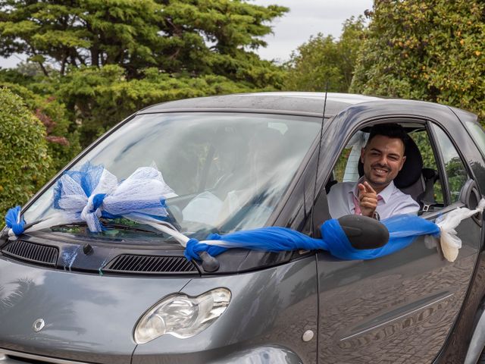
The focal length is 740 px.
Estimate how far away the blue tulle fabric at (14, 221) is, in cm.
322.7
